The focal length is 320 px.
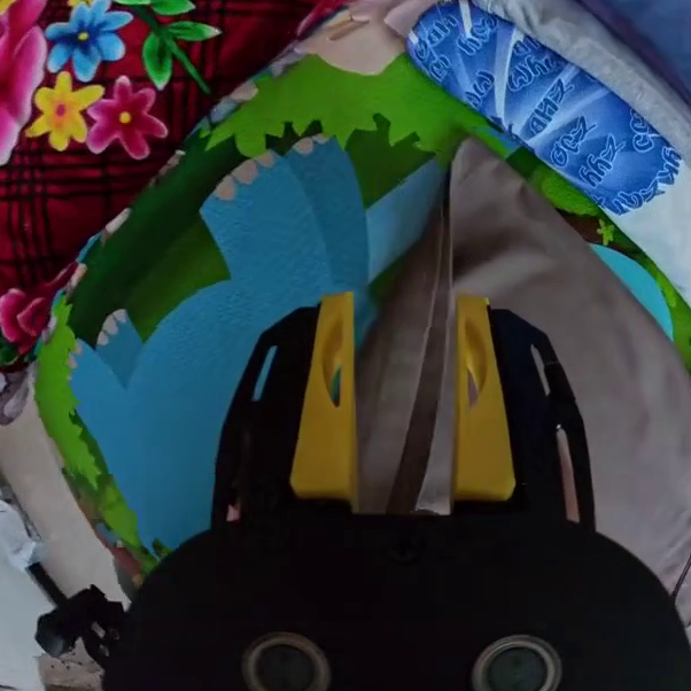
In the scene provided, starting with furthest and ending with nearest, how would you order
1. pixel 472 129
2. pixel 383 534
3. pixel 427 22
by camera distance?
pixel 472 129 > pixel 427 22 > pixel 383 534

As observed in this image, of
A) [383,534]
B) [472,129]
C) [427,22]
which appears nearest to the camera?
[383,534]

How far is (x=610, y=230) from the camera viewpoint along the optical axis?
23.7 centimetres

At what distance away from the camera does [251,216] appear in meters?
0.286

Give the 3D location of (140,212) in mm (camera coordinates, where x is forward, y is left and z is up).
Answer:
(305, 234, 136)

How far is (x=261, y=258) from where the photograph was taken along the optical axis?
0.284 meters

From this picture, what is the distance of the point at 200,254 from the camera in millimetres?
293

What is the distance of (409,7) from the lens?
224mm

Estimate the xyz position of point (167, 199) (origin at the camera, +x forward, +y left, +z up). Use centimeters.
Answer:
(30.0, 19.8, 14.8)

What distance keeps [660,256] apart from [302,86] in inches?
16.39

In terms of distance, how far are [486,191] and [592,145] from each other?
106mm

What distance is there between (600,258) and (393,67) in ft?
0.976

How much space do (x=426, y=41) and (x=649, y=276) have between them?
12.80 inches

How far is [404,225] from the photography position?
265 millimetres

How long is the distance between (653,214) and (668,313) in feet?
0.404

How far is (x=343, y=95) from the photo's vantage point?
0.890 feet

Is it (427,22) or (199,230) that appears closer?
(427,22)

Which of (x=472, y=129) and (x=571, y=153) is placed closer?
(x=571, y=153)

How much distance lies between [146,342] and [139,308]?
3.6 cm

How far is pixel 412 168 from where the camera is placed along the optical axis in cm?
26.3

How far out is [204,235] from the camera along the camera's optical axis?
292 millimetres

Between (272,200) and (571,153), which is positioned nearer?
(571,153)

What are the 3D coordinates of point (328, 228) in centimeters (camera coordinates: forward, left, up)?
(27.5, 1.7, 10.2)
